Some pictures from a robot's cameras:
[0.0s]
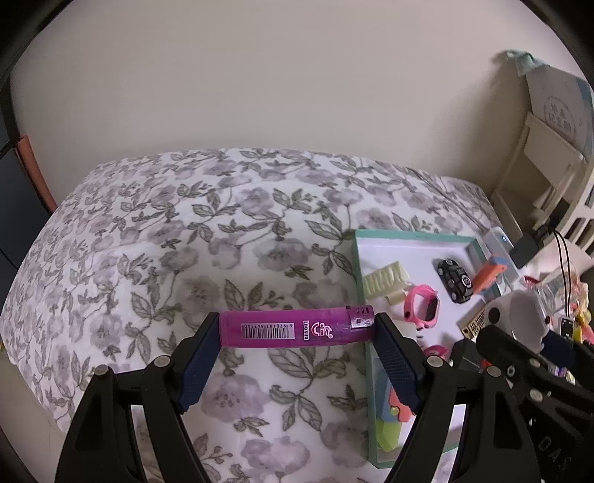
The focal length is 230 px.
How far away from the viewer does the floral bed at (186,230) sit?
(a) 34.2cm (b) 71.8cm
(a)
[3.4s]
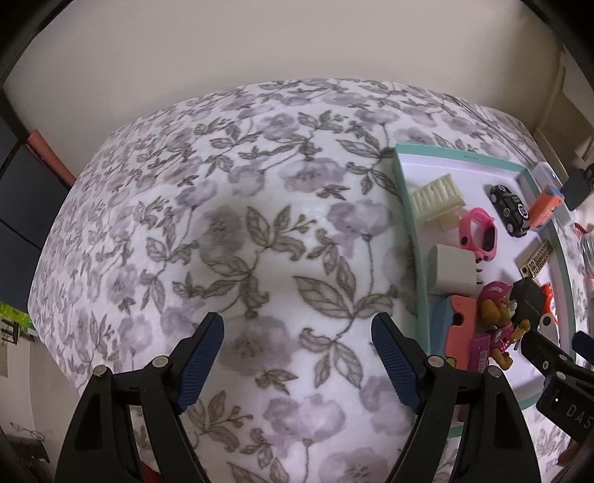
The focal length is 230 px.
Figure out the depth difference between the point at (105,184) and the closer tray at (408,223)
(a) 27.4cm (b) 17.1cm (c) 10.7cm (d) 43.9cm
(b)
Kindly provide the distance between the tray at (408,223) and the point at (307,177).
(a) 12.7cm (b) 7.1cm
(a)
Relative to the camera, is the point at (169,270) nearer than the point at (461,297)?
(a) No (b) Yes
(a)
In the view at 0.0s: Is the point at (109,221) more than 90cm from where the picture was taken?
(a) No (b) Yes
(a)
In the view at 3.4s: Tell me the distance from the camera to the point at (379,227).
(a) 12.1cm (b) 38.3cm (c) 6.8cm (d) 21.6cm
(d)
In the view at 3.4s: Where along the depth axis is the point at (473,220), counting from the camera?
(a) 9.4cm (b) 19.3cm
(b)
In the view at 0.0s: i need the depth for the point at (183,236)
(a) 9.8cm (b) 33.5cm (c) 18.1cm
(b)
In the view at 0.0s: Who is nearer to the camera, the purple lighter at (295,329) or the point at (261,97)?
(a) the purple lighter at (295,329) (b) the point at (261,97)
(a)
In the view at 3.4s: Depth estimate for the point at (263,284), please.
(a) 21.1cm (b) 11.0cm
(a)
